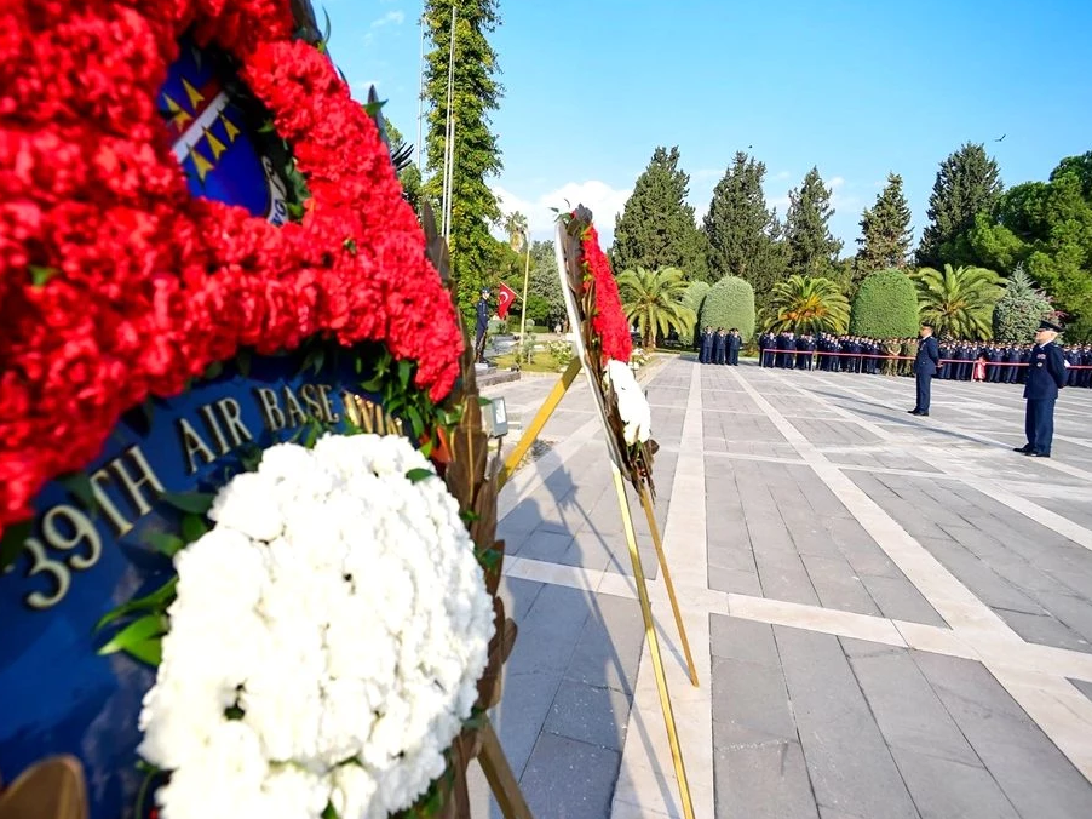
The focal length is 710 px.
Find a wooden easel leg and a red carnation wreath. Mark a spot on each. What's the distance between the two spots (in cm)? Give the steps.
Wooden easel leg: at (667, 580), depth ≈ 367.4 cm
Red carnation wreath: at (605, 301), depth ≈ 341.3 cm
Gap across the image ≈ 146.1 cm
Depth gap = 367.4 - 341.3 = 26.1 cm
Distance = √(gap across the image² + depth gap²) = √(146.1² + 26.1²) = 148.4 cm
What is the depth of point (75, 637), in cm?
128.1
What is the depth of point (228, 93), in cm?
158.1
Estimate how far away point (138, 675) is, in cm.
133.5
